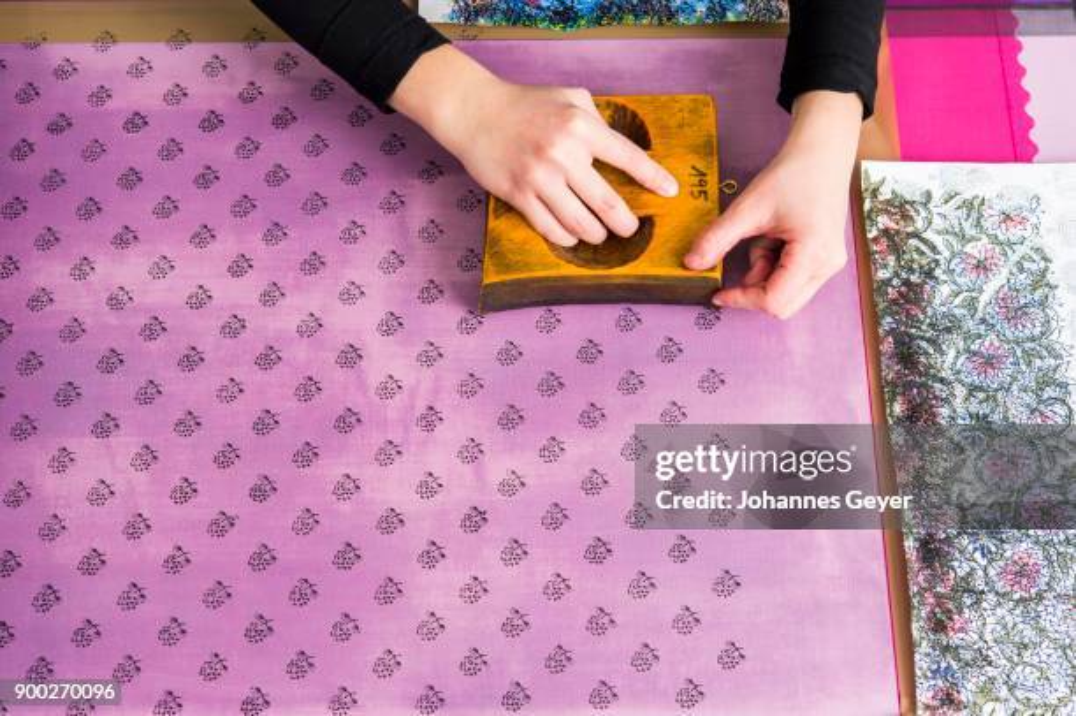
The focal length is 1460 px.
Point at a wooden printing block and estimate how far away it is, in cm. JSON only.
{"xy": [617, 255], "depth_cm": 101.9}
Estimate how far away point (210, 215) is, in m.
1.091
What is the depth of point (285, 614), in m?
1.004
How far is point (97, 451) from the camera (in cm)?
104.0
